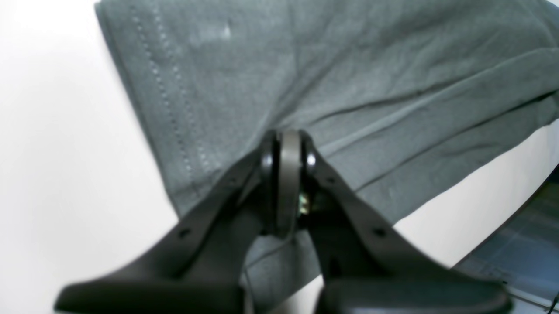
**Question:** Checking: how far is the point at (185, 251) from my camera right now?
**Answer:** ~0.058 metres.

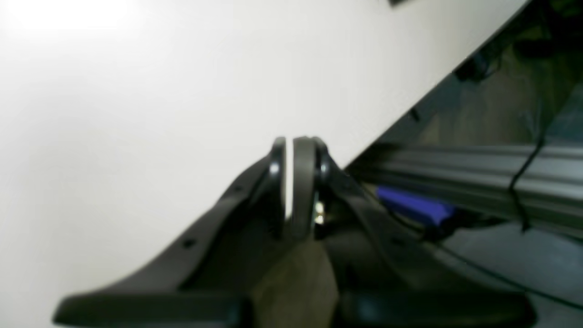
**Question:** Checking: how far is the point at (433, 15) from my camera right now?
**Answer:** ~0.259 metres.

